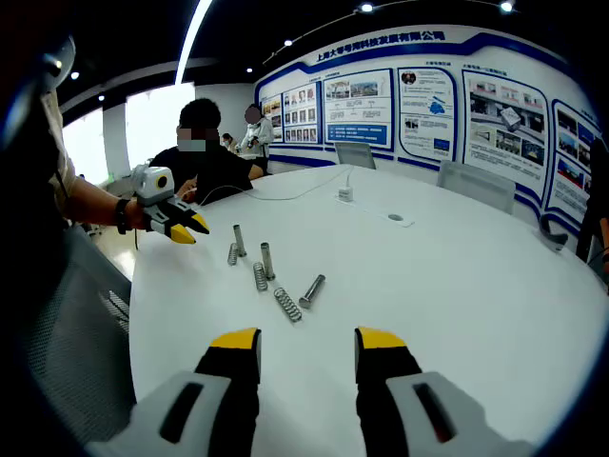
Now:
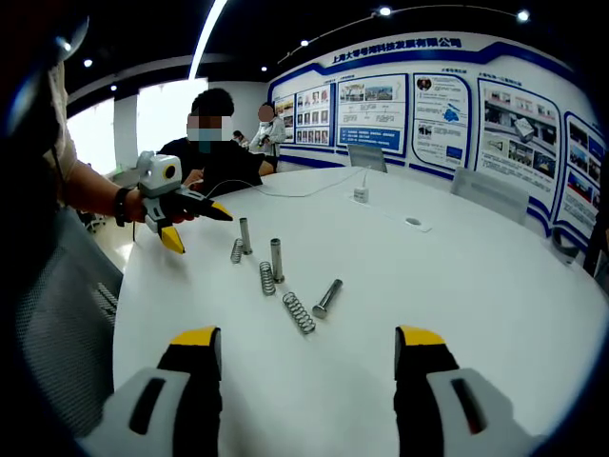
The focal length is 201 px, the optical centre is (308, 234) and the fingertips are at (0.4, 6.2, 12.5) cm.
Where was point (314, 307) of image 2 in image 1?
[300, 299]
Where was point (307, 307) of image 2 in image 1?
[295, 299]
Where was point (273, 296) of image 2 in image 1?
[266, 291]
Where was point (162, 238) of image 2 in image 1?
[171, 236]
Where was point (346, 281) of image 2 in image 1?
[328, 276]
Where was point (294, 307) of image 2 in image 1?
[284, 300]
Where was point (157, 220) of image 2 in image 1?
[163, 222]
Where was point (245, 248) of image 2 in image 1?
[240, 251]
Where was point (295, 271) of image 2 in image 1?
[285, 268]
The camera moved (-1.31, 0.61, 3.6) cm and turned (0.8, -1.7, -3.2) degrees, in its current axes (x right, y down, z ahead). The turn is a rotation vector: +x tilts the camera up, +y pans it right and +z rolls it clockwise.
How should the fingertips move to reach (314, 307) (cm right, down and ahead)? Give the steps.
Match in image 1: (300, 299)
Lens distortion: small
Without the rotation = (300, 299) rotated by (-0.8, 1.7, 3.2) degrees = (302, 302)
Shift in x = 302 - 314 = -12 px
Pixels from centre = 302 - 308 = -6 px
Depth = (focal length × move right - pixels from centre × move ahead) / shift = (201 × (-1.31) - (-6) × 3.6) / (-12) = (-263.31 - (-21.6)) / (-12) = -241.71 / (-12) = 20.1 cm
Right of the camera ≈ 0.6 cm
Down from the camera ≈ 7.7 cm
Offset = (right, down, depth) - fingertips = (0.6, 7.7, 20.1) - (0.4, 6.2, 12.5) = (0.2, 1.5, 7.6) cm
Would closing now pinch that exact spot? no
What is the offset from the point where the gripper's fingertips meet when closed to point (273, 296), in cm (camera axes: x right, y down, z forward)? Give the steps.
Match in image 1: (266, 291)
Lens distortion: small
Without the rotation = (266, 291) rotated by (-0.8, 1.7, 3.2) degrees = (269, 291)
Shift in y = 291 - 296 = -5 px, too small to triangulate
Depth by eye ≈ 22.7 cm
Right of the camera ≈ -4.1 cm
Down from the camera ≈ 7.3 cm
Offset = (right, down, depth) - fingertips = (-4.1, 7.3, 22.7) - (0.4, 6.2, 12.5) = (-4.5, 1.1, 10.2) cm
Would closing now pinch that exact spot? no
